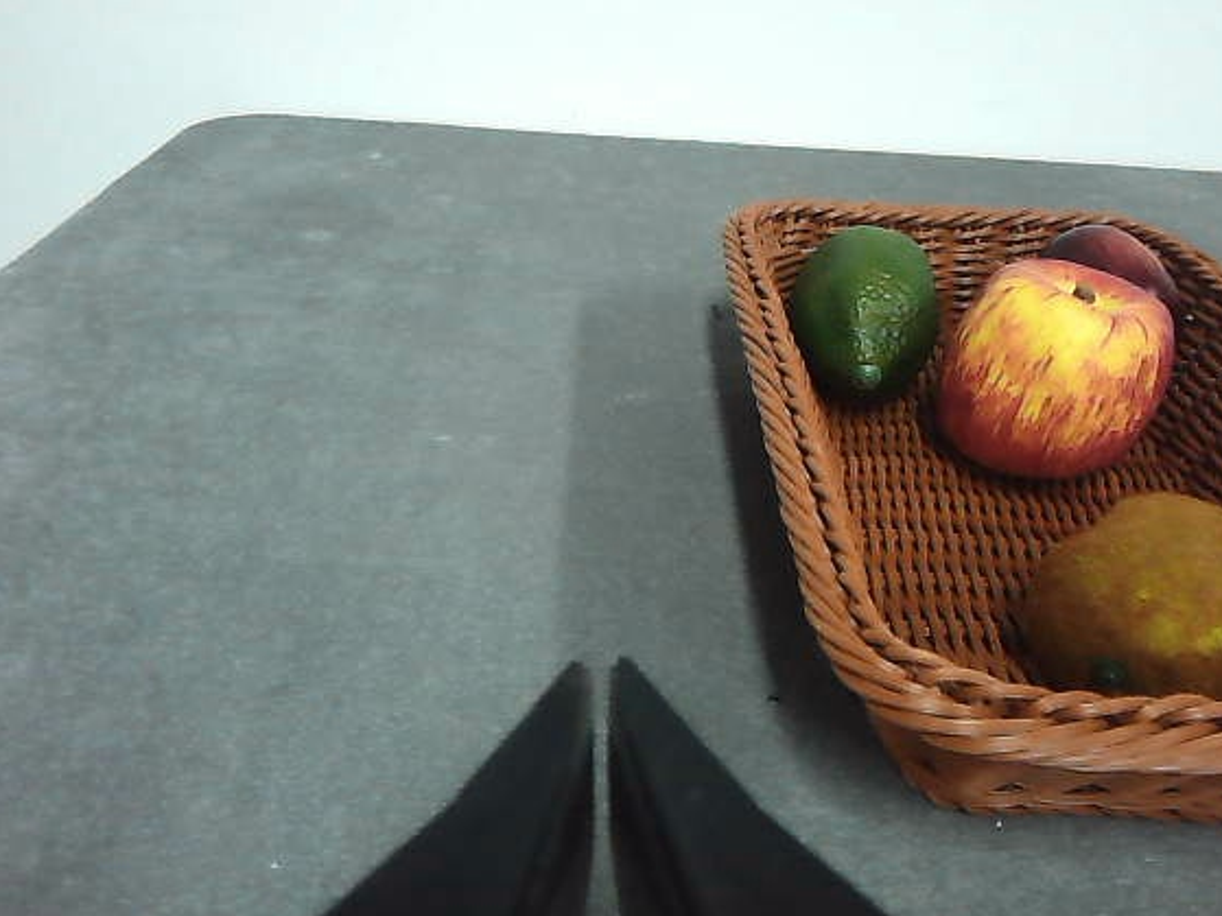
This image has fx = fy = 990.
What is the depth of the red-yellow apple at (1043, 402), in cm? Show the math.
Physical span: about 7.4 cm
Endpoints: (1019, 475), (1088, 268)
Span in the image = sqrt((1088 - 1019)^2 + (475 - 268)^2) = 218 px
Depth = focal length * physical span / span in the image = 990 * 7.4 / 218 = 33.6 cm
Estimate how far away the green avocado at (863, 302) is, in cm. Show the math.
Physical span: about 6.9 cm
Endpoints: (844, 230), (889, 399)
Span in the image = sqrt((889 - 844)^2 + (399 - 230)^2) = 175 px
Depth = focal length * physical span / span in the image = 990 * 6.9 / 175 = 39.0 cm
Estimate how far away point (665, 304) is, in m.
0.476
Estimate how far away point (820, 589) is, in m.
0.222
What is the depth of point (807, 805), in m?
0.245
